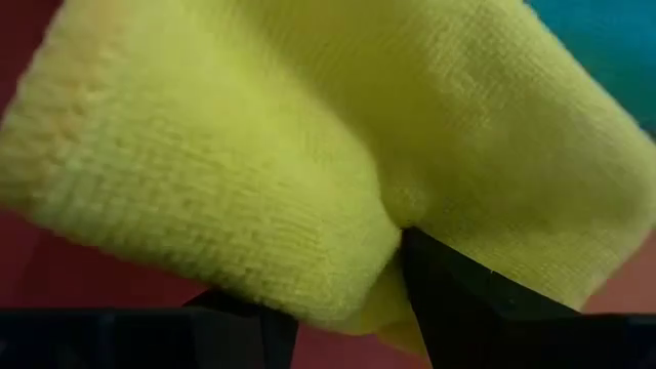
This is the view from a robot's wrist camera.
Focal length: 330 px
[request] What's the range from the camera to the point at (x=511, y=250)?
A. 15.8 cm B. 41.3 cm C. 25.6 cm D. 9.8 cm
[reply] D
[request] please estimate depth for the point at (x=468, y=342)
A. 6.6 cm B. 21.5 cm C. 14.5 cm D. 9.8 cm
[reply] A
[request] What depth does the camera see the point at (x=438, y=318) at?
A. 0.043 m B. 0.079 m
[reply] B
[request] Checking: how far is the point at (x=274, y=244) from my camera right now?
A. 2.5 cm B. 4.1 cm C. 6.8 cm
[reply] C
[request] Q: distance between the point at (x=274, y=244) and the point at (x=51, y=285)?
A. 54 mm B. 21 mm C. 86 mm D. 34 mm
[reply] C
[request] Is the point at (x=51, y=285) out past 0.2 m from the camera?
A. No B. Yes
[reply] A
